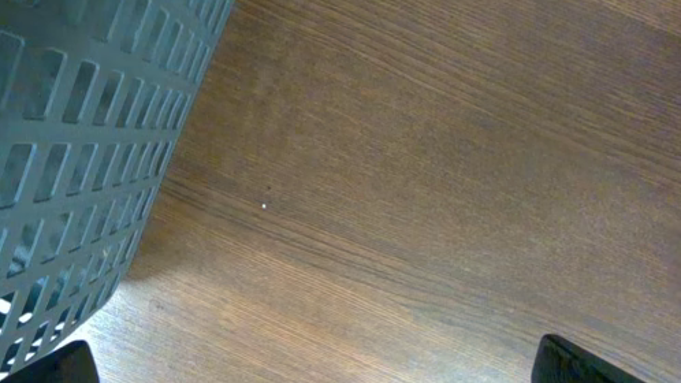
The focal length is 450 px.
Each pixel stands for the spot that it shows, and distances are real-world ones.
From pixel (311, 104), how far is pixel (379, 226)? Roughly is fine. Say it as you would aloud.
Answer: Four inches.
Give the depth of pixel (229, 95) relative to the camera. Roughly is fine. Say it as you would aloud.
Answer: Fourteen inches.
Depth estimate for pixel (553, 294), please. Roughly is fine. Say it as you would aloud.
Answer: Fourteen inches.
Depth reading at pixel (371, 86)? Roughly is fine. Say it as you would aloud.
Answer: Fourteen inches.
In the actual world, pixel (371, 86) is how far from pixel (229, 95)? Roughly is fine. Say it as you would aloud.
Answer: Five inches.
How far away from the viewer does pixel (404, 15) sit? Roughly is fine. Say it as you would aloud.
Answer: Fourteen inches.
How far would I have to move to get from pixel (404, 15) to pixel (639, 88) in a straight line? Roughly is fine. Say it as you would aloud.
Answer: Seven inches.
